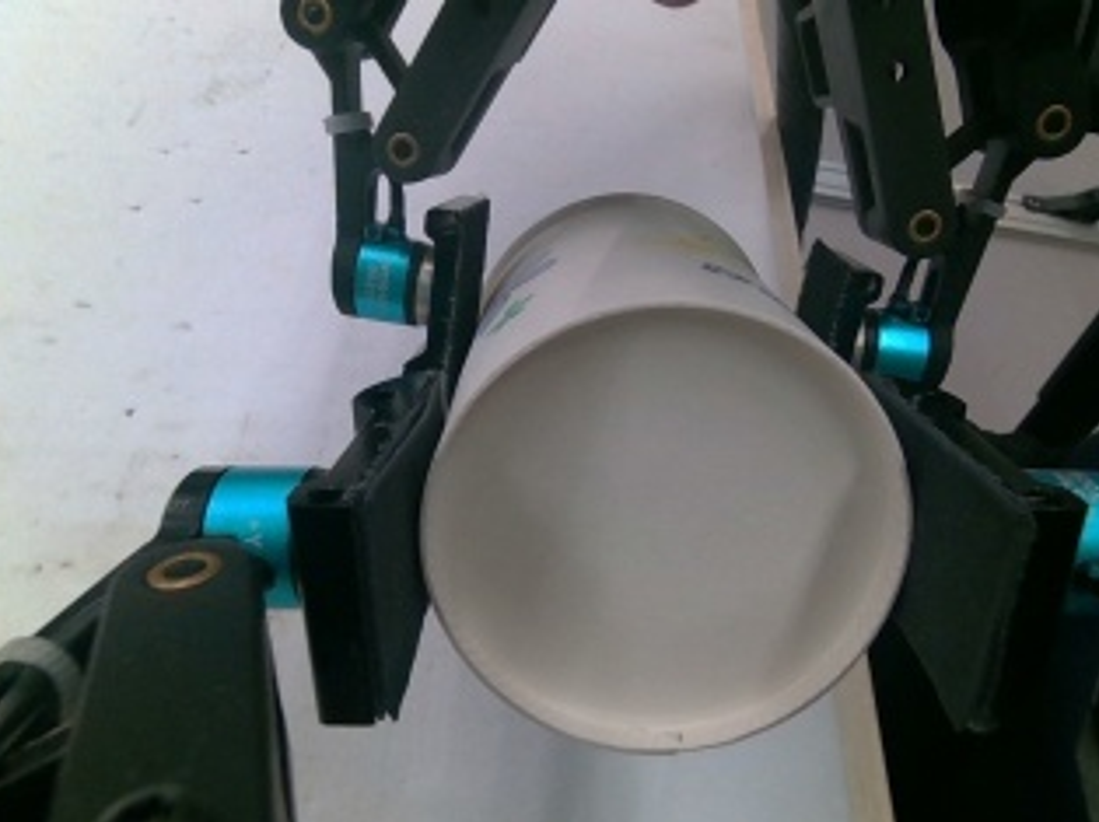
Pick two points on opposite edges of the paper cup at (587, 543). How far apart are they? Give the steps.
Actual size ≈ 5.2 cm
Opposite edges: (463, 657), (814, 336)
Size in pixels = √((814 − 463)² + (657 − 336)²) = 476 px
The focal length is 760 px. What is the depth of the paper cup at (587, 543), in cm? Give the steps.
Depth = focal length × actual size ÷ size in pixels = 760 × 5.2 ÷ 476 = 8.3 cm
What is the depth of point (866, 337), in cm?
10.8
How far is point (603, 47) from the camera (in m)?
0.34
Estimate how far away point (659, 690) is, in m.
0.09
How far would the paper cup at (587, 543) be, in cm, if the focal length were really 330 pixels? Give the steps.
Depth = focal length × actual size ÷ size in pixels = 330 × 5.2 ÷ 476 = 3.6 cm
